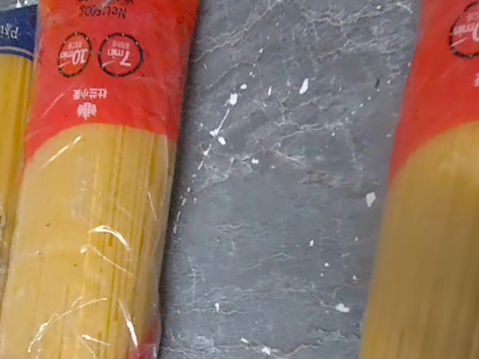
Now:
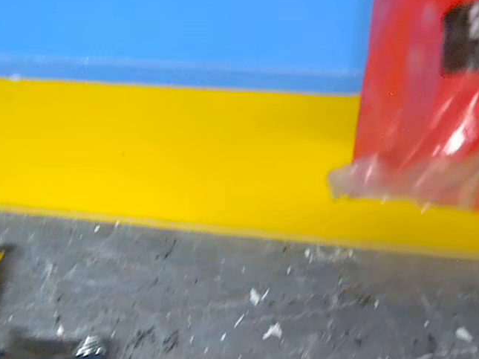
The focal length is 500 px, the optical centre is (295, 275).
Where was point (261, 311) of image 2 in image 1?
out of view
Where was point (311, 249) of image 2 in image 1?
out of view
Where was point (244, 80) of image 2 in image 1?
out of view
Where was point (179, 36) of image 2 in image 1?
out of view
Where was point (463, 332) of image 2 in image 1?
out of view
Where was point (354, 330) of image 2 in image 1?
out of view
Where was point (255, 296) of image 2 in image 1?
out of view
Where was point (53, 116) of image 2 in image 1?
out of view
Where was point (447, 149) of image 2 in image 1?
out of view
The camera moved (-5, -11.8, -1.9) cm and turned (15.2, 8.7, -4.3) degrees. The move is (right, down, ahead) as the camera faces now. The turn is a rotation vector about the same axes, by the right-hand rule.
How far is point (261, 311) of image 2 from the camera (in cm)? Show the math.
Match in image 1: out of view, so can't triangulate
Depth by eye: about 30.6 cm
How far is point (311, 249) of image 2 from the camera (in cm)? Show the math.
Match in image 1: out of view, so can't triangulate
Depth by eye: about 31.7 cm
